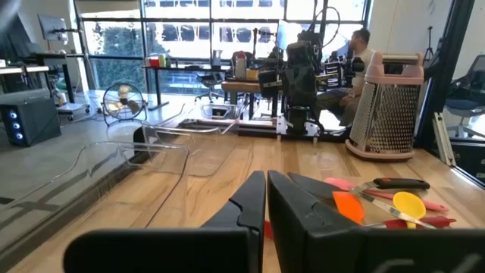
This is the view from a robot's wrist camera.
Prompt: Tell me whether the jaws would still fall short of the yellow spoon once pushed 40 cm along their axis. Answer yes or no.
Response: no

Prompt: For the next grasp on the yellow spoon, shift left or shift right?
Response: right

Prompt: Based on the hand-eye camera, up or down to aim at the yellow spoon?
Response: down

